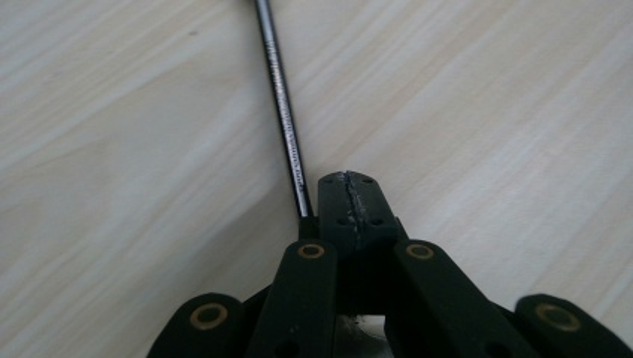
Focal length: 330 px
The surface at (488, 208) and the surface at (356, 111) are 6.4 centimetres apart.
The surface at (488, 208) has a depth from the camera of 12.6 centimetres.
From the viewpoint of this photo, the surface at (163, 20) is 12.7 centimetres away.
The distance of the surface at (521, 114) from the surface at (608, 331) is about 10.2 centimetres.
